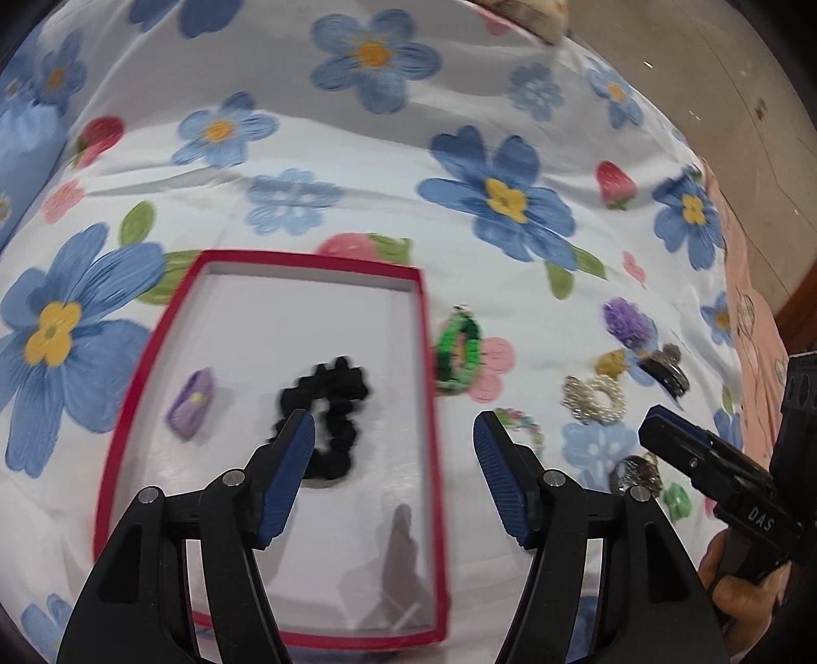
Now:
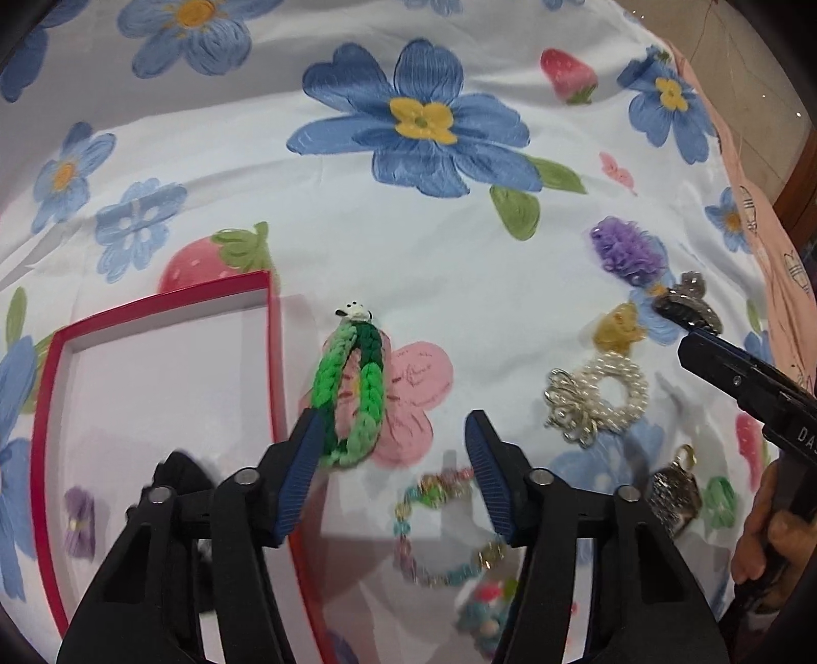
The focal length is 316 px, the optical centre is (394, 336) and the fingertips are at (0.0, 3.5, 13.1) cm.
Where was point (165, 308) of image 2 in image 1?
[327, 268]
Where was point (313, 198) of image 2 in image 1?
[438, 234]
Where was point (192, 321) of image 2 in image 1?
[347, 285]
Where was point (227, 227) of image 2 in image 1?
[378, 232]
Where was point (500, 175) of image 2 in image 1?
[551, 254]
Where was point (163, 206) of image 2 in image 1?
[320, 196]
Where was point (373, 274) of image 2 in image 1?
[474, 293]
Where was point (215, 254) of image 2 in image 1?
[370, 247]
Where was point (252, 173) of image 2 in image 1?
[393, 201]
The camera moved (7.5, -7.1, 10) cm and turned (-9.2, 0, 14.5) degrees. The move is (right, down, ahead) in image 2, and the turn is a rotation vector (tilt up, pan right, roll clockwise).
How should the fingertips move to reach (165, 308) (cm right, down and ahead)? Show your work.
In image 1: (327, 268)
Lens distortion: too large to triangulate
Depth ≈ 16.7 cm
Right of the camera ≈ -15.0 cm
Down from the camera ≈ -1.8 cm
From the fingertips = (right, down, depth) - fingertips = (-15.0, -1.8, 16.7) - (0.0, 3.5, 13.1) = (-15.0, -5.3, 3.6) cm
Between the fingers? no
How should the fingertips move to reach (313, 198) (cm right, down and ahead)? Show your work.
In image 1: (438, 234)
Lens distortion: too large to triangulate
Depth ≈ 22.1 cm
Right of the camera ≈ -6.2 cm
Down from the camera ≈ -10.5 cm
From the fingertips = (right, down, depth) - fingertips = (-6.2, -10.5, 22.1) - (0.0, 3.5, 13.1) = (-6.2, -14.0, 9.0) cm
Between the fingers? no
